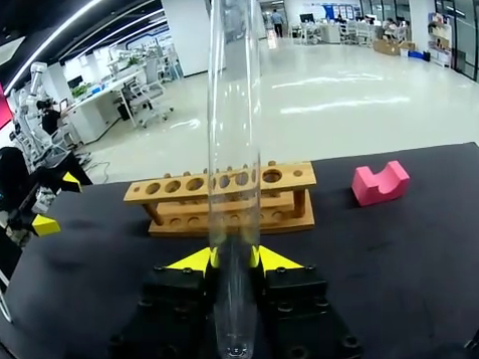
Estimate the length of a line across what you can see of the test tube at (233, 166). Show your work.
True span ≈ 2.0 cm
Edge pixels: (209, 166), (259, 166)
Apparent span = 259 − 209 = 50 px
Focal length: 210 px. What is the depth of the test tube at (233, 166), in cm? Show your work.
Distance from the camera = focal length × true span ÷ apparent span = 210 × 2.0 ÷ 50 = 8.4 cm
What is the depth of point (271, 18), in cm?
528.2
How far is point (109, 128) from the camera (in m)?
3.301
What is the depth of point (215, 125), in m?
0.083
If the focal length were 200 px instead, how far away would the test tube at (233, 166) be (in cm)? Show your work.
Distance from the camera = focal length × true span ÷ apparent span = 200 × 2.0 ÷ 50 = 8.0 cm
